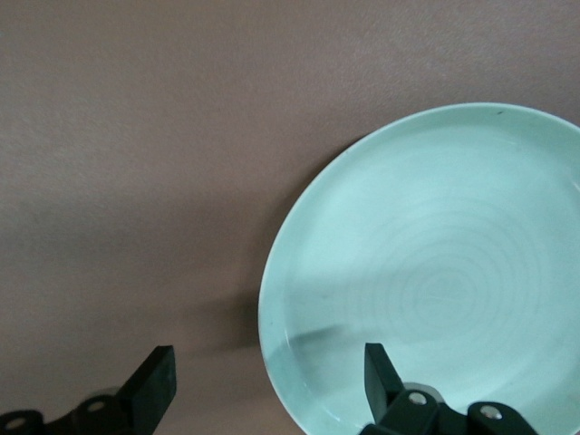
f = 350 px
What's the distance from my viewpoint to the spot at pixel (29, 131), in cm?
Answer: 14.9
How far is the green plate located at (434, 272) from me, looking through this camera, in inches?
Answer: 6.7
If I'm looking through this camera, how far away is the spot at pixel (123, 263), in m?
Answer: 0.163
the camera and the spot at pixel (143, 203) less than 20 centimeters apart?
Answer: yes
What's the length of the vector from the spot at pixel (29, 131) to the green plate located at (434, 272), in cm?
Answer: 19.3
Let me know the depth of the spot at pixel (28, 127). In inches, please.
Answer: 5.8
